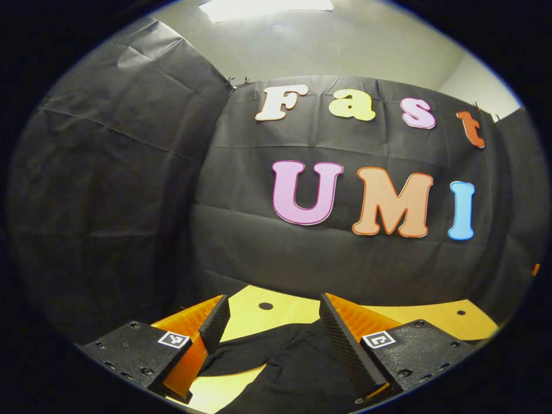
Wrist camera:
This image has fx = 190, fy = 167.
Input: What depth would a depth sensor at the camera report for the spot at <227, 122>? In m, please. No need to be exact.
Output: 1.02 m.
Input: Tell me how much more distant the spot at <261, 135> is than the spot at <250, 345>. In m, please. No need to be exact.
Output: 0.59 m.
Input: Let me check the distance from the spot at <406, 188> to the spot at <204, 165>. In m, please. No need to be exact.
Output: 1.04 m.
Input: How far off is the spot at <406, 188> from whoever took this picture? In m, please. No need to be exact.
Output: 0.58 m.
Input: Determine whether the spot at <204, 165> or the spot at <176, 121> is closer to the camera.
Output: The spot at <176, 121>.
